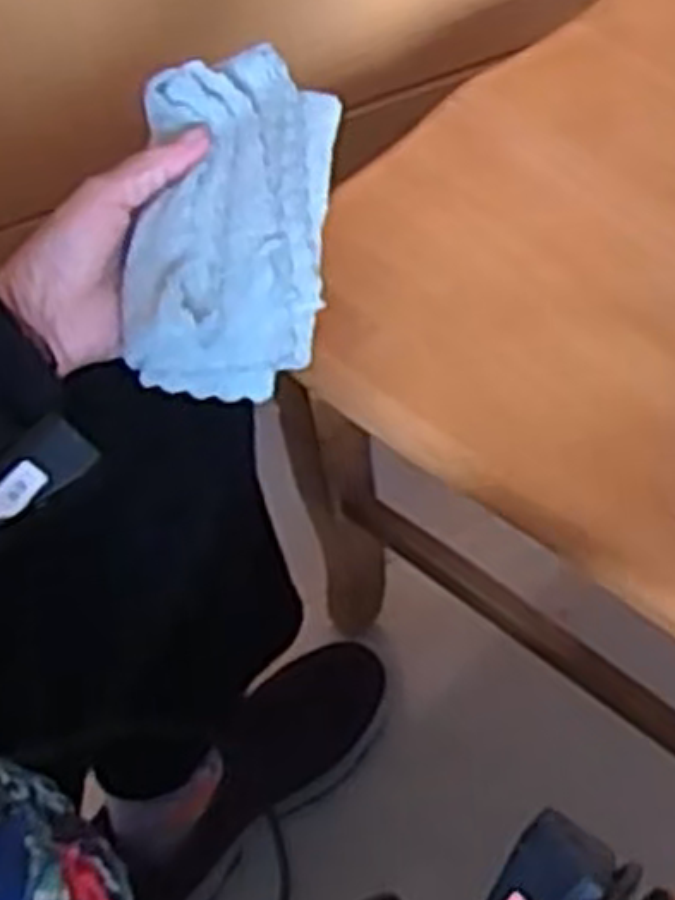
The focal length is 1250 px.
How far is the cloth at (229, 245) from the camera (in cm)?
56.2
